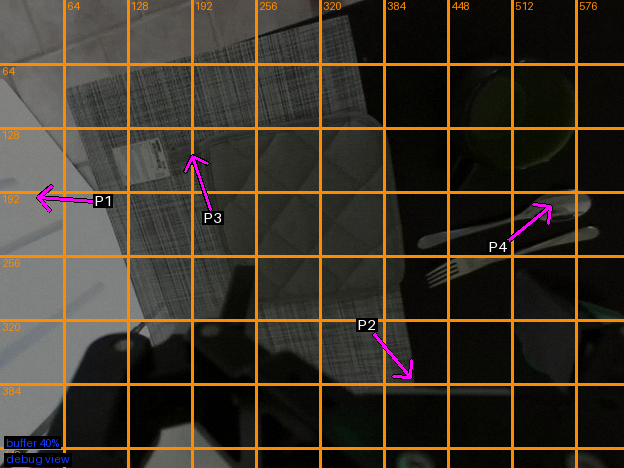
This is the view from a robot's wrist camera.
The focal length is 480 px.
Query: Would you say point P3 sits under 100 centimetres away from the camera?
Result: Yes
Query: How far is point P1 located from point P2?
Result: ~100.2 centimetres
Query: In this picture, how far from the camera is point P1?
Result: ~114.5 centimetres
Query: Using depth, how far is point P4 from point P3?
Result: ~38.4 centimetres
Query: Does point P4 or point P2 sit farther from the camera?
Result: Point P2
